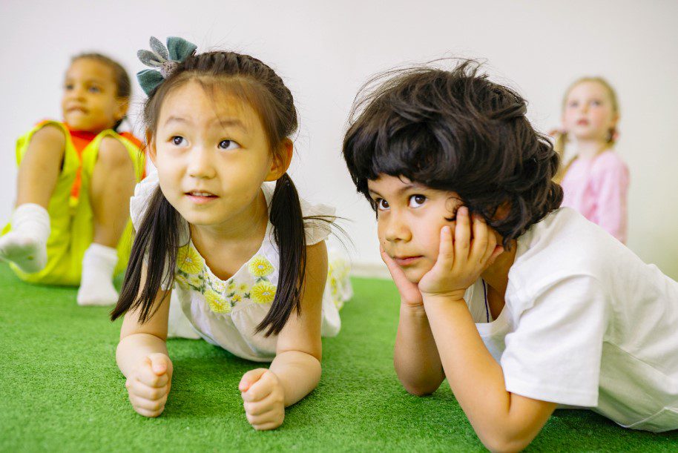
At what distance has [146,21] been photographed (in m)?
2.49

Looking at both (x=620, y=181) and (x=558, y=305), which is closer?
(x=558, y=305)

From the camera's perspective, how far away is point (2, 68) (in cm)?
240

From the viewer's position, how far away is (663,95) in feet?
8.14

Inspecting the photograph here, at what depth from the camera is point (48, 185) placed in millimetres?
1475

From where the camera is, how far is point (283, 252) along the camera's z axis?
2.90 feet

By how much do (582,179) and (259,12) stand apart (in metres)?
1.57

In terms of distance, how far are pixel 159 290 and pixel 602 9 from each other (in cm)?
238

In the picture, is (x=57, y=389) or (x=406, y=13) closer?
(x=57, y=389)

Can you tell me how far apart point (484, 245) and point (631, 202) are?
2169 mm

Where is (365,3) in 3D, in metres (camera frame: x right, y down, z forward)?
(0.12, -0.98, 2.47)

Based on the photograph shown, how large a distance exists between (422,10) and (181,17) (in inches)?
42.0

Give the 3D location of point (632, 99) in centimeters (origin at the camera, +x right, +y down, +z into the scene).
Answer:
(131, -57, 249)

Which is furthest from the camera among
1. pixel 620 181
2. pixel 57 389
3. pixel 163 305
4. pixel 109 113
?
pixel 620 181

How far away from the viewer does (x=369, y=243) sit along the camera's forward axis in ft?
8.13

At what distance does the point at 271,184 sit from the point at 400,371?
0.41 m

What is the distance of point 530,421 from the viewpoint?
0.60 m

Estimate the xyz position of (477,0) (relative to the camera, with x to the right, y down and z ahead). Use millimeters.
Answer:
(612, -1000, 2475)

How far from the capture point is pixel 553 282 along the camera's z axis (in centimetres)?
61

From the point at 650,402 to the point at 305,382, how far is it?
0.45m

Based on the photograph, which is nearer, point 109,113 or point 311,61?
point 109,113

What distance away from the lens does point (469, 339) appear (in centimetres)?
66

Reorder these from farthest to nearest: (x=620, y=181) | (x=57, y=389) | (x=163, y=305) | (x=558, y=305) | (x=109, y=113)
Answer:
(x=620, y=181)
(x=109, y=113)
(x=163, y=305)
(x=57, y=389)
(x=558, y=305)
